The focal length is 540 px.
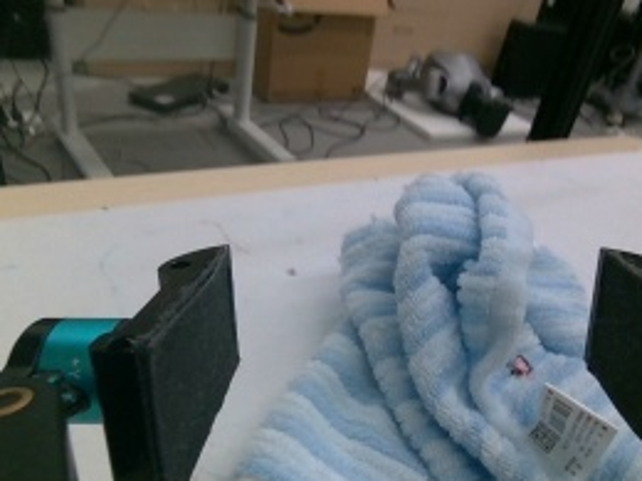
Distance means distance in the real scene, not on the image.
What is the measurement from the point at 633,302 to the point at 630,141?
2.113 ft

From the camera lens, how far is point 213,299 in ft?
0.301

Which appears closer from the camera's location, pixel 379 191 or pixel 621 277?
pixel 621 277

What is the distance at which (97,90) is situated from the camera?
7.340 feet

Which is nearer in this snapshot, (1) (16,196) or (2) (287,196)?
(1) (16,196)

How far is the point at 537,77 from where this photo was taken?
112.68 inches

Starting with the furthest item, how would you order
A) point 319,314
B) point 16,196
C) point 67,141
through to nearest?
point 67,141
point 16,196
point 319,314

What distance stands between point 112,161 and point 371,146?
96.8 cm

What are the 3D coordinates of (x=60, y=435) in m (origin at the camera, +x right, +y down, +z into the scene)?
(-0.027, 0.021, 0.058)

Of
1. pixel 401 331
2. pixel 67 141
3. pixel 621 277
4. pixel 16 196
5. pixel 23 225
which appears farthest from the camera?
pixel 67 141

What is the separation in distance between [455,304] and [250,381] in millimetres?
94

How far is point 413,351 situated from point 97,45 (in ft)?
5.854

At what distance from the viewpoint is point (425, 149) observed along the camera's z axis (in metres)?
2.225

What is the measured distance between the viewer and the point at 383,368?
214mm

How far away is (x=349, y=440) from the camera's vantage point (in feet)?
0.651

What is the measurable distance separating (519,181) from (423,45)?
2.646m

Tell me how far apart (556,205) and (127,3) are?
68.31 inches

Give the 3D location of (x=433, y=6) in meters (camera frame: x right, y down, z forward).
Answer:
(0.587, -1.217, 2.775)

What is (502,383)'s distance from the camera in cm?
21.0

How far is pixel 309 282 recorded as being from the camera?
301mm

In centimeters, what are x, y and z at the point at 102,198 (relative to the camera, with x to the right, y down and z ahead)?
(-13.5, -2.6, 34.6)

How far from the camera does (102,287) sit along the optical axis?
273 millimetres
